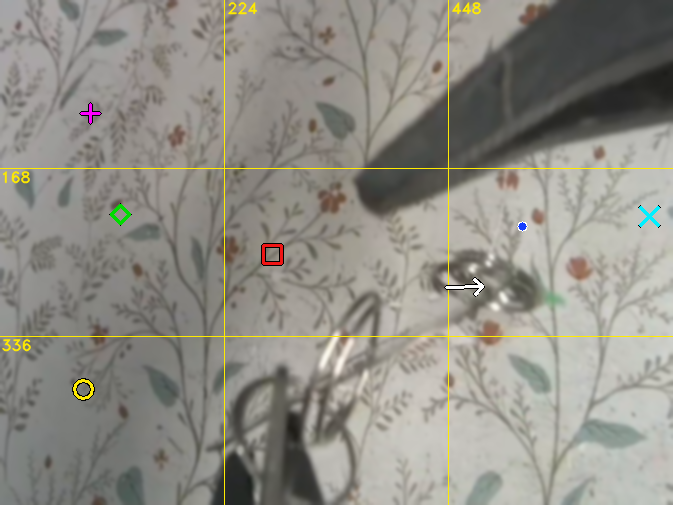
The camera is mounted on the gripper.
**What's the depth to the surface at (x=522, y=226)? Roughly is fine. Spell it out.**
Thirty-six centimetres

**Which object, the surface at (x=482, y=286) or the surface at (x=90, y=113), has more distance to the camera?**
The surface at (x=90, y=113)

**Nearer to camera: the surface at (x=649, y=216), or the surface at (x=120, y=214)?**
The surface at (x=649, y=216)

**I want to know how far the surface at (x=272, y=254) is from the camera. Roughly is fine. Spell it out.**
Thirty-nine centimetres

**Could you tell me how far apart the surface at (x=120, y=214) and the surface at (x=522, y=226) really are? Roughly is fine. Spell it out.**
Twenty-seven centimetres

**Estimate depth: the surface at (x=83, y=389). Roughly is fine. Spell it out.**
Forty-one centimetres

